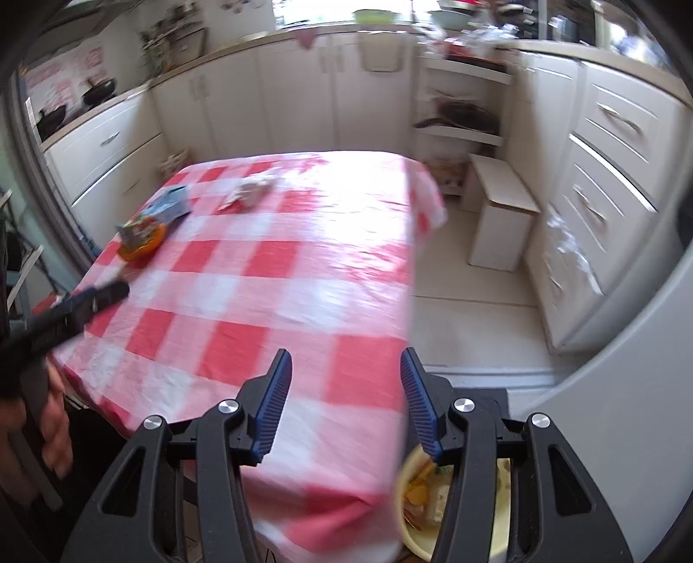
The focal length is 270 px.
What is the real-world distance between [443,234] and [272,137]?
1.00m

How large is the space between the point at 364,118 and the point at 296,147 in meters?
0.39

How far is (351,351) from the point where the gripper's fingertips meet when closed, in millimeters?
65

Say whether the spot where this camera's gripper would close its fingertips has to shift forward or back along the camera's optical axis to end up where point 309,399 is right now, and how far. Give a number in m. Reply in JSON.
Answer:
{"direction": "forward", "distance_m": 0.041}

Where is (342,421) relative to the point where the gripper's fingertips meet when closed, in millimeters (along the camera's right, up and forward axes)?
(-4, -48, 29)

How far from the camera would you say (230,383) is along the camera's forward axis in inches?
7.08

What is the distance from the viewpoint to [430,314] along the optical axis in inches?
28.30

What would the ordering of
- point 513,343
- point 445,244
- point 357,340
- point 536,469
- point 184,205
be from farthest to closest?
point 445,244, point 513,343, point 184,205, point 357,340, point 536,469

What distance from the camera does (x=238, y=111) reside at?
108.5cm

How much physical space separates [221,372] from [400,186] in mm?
319

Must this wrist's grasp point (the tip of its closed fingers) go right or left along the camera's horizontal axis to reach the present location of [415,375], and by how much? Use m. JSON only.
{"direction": "right", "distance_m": 0.026}

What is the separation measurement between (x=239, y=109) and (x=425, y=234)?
1205mm

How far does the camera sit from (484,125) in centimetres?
81.9

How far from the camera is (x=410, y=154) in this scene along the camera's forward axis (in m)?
1.16

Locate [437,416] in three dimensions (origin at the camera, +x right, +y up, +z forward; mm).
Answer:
(29, -40, 74)

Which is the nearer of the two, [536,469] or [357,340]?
[536,469]

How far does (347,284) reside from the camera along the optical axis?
239mm

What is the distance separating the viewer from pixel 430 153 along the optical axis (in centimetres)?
97.8

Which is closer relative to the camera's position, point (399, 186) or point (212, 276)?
point (212, 276)

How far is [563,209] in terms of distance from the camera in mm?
493

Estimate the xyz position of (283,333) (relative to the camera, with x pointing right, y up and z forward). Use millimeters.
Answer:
(-51, -34, 210)

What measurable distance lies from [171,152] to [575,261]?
6.655ft

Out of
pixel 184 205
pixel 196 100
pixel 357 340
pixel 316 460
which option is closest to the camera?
pixel 316 460

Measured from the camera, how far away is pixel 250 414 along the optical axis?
0.07 meters

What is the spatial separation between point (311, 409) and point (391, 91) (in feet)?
4.12

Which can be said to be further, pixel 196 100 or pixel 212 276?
pixel 196 100

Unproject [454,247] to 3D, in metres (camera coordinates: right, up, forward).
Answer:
(0.383, 0.153, 0.885)
